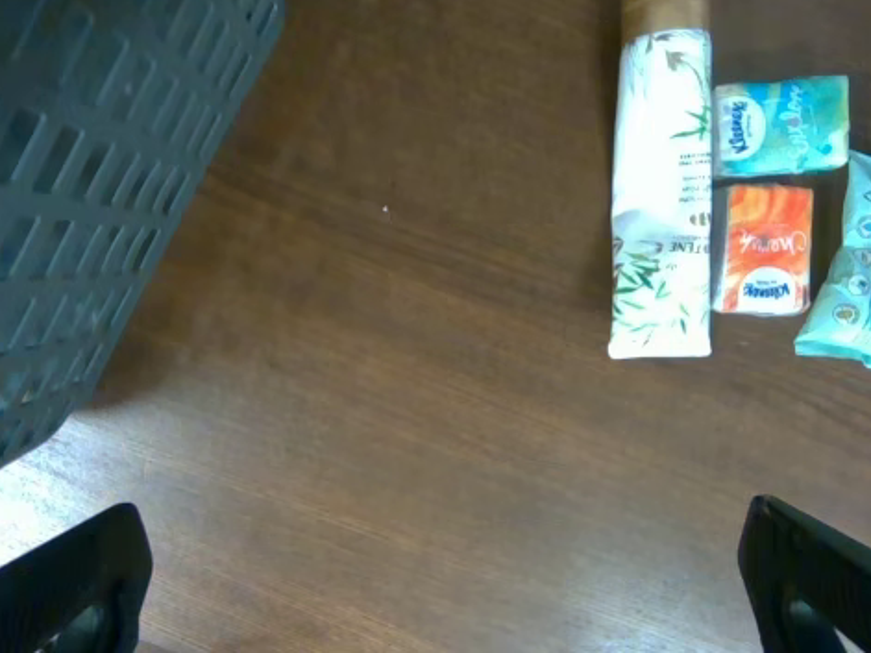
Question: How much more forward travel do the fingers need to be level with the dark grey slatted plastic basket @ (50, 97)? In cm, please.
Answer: 14.0

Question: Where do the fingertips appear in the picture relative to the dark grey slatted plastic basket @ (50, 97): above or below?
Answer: below

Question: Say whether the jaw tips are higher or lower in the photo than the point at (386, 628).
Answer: higher

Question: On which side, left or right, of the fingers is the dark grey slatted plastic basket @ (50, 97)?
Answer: left

